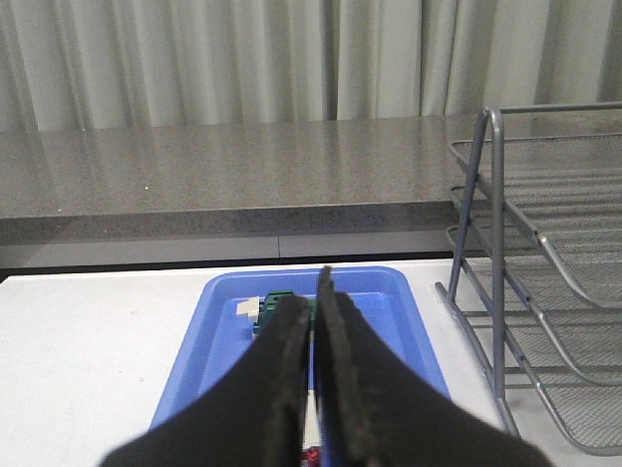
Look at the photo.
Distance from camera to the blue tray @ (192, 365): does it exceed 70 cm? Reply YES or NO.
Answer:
NO
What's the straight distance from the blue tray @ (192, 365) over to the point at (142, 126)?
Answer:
It comes to 91.0 cm.
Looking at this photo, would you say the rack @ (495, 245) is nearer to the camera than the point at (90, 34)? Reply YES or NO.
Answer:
YES
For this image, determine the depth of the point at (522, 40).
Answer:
Around 115.9 cm.
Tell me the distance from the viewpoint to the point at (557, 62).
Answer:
Close to 122.1 cm.
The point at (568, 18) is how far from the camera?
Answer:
About 117.5 cm from the camera.
